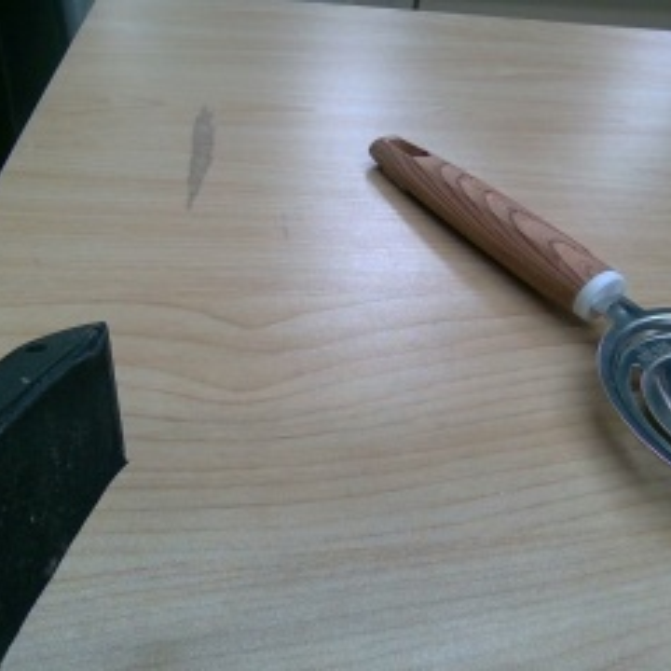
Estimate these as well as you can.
Which direction, right or left from the camera's perspective, does the metal scoop @ (661, 353) travel if someone pushes it directly toward the handle @ (524, 244)?
Answer: left
Suppose a gust pushed the handle @ (524, 244) rightward in the camera's view. Would that bring it nearer to the metal scoop @ (661, 353) side to side?
Answer: yes
